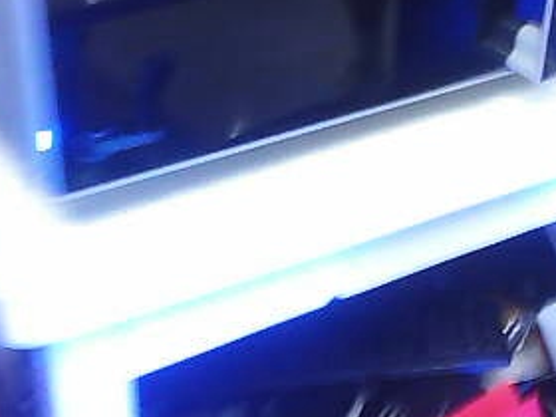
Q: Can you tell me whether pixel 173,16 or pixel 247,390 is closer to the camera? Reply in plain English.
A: That's pixel 173,16.
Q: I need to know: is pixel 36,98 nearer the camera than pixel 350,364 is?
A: yes
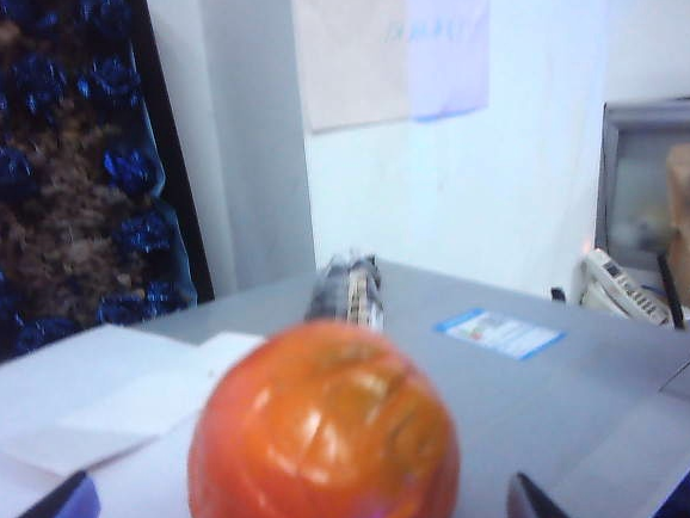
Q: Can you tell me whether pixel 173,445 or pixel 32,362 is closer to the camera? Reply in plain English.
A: That's pixel 173,445.
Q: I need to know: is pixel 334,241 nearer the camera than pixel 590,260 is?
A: yes
